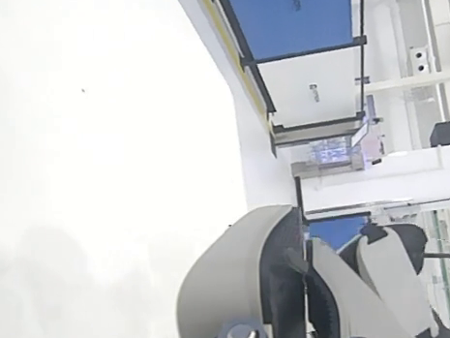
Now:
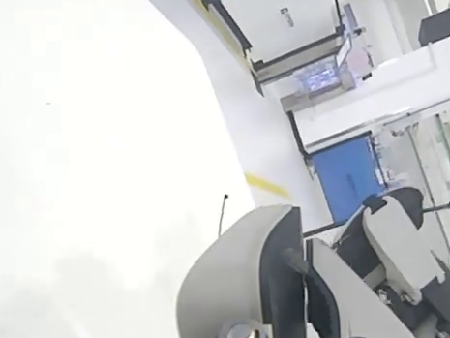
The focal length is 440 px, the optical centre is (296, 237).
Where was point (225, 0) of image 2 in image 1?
[261, 66]
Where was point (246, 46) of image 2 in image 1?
[270, 110]
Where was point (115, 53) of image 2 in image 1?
[167, 72]
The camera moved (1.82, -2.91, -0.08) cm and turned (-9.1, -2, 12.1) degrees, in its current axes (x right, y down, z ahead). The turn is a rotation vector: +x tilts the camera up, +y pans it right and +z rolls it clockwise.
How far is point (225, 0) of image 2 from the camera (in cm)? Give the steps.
In image 1: (261, 66)
Lens distortion: small
Without the rotation = (261, 66) rotated by (9.1, 2, -12.1) degrees = (229, -8)
Disparity in y = -8 - 0 = -8 px, too small to triangulate
Depth ≈ 266.8 cm
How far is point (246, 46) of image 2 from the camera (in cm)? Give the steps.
In image 1: (270, 110)
Lens distortion: small
Without the rotation = (270, 110) rotated by (9.1, 2, -12.1) degrees = (249, 38)
Disparity in y = 38 - 46 = -8 px, too small to triangulate
Depth ≈ 316.8 cm
